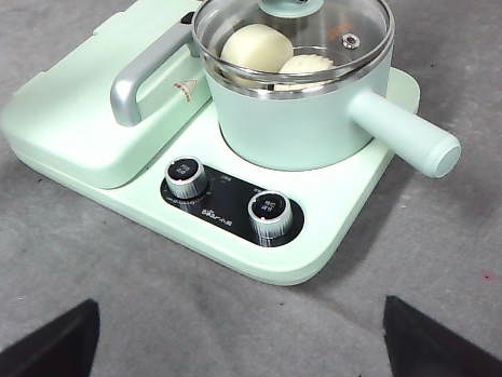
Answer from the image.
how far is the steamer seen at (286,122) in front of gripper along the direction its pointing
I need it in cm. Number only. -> 26.0
